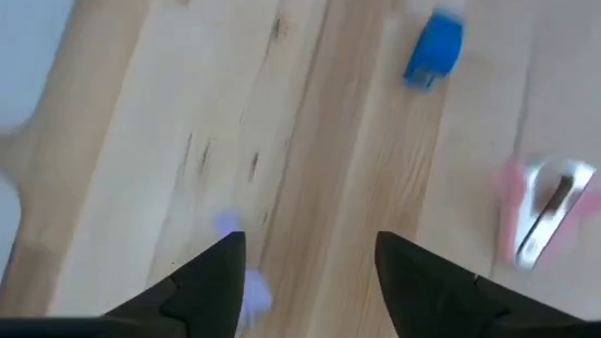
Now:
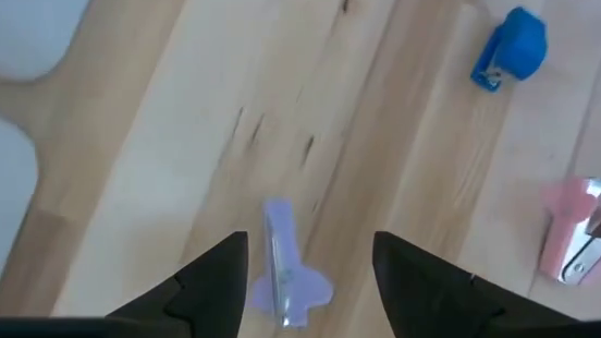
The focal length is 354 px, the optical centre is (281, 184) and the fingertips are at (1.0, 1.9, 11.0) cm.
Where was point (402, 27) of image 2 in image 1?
[332, 41]
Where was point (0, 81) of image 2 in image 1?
out of view
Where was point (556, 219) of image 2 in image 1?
[505, 204]
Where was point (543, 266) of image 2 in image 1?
[500, 250]
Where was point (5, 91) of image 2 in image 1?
out of view
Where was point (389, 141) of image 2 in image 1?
[331, 147]
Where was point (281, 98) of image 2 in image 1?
[225, 122]
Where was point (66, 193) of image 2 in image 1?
[46, 229]
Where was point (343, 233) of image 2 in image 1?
[295, 239]
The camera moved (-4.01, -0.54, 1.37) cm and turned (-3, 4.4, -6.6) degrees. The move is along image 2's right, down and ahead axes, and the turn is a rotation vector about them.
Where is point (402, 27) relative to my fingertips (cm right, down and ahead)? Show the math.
In image 1: (332, 41)
Lens distortion: small
With the camera's turn undone = (332, 41) rotated by (3, -4.4, 6.6) degrees = (323, 26)
Disparity in x = 323 - 402 = -79 px
Pixels from centre = 323 - 281 = 42 px
Depth = (focal length × move right - pixels from centre × move ahead) / disparity = (354 × (-4.01) - 42 × 1.37) / (-79) = (-1419.54 - 57.54) / (-79) = -1477.08 / (-79) = 18.7 cm
Right of the camera = (x - centre x) × depth / focal length = (402 - 281) × 18.7 / 354 = 6.4 cm
Down from the camera = (y - centre y) × depth / focal length = (27 - 184) × 18.7 / 354 = -8.3 cm
From the fingertips = (right, down, depth) - fingertips = (6.4, -8.3, 18.7) - (1.0, 1.9, 11.0) = (5.4, -10.2, 7.7) cm
Would the fingertips close on that exact spot? no
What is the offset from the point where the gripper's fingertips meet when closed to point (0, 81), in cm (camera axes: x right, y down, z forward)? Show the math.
In image 1: out of view, so can't triangulate
Estimated depth ≈ 15.5 cm
Right of the camera ≈ -12.5 cm
Down from the camera ≈ -4.6 cm
From the fingertips = (right, down, depth) - fingertips = (-12.5, -4.6, 15.5) - (1.0, 1.9, 11.0) = (-13.5, -6.5, 4.5) cm
Would the fingertips close on that exact spot? no
